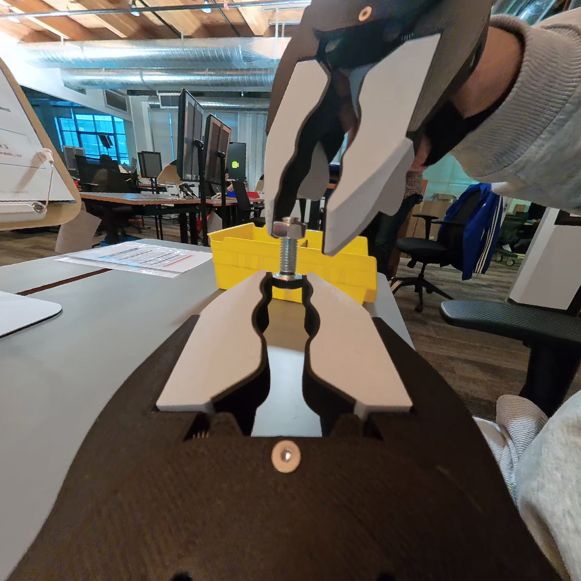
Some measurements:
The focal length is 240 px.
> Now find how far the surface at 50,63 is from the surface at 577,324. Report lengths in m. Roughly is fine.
It comes to 7.98 meters.
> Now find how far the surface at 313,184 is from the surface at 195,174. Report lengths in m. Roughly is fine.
It comes to 1.20 meters.
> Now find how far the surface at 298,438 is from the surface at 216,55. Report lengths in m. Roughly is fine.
It comes to 5.65 meters.
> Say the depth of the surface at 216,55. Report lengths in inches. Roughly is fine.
Roughly 157 inches.
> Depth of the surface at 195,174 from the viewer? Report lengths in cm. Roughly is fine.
115 centimeters from the camera.
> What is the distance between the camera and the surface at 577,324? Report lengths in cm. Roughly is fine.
It's roughly 36 centimeters from the lens.
